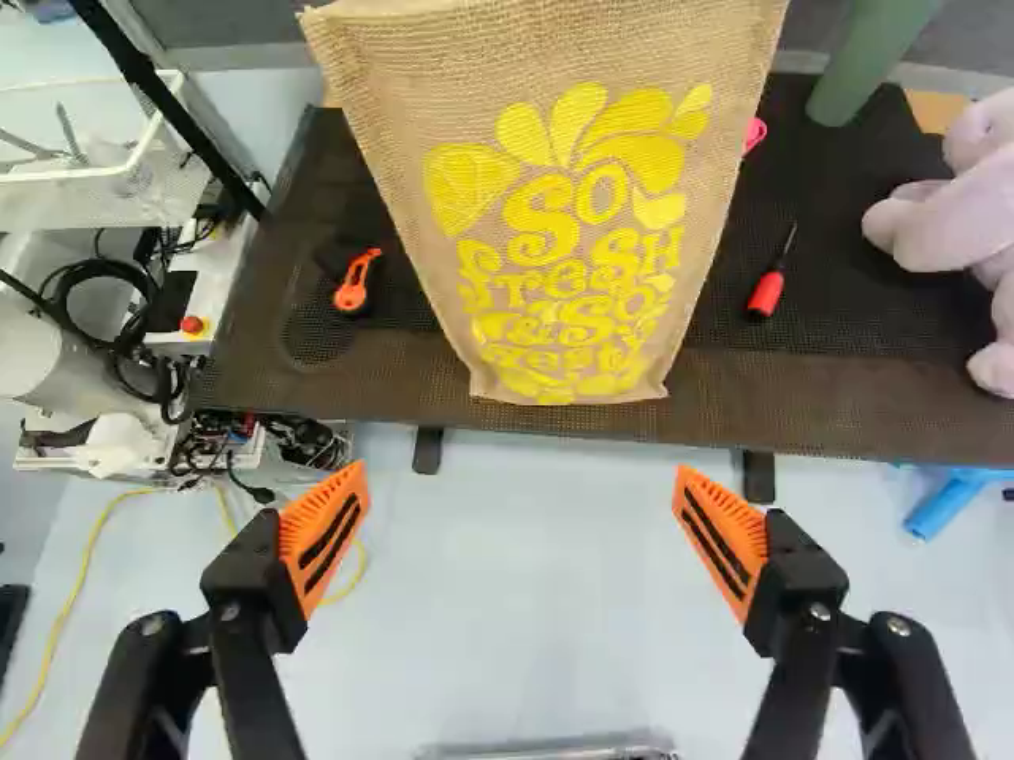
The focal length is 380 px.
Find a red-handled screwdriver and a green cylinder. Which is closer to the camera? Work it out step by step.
Red-handled screwdriver: pixel (767, 292), depth ≈ 43.7 cm
Green cylinder: pixel (867, 62), depth ≈ 48.5 cm
Comparison: 43.7 < 48.5
Closer to the camera: red-handled screwdriver
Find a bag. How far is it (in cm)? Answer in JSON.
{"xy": [569, 238], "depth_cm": 23.3}
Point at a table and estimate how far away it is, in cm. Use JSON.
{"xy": [886, 415], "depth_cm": 41.1}
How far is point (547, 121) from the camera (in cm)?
17.9
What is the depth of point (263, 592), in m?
0.11
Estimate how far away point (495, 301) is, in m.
0.27
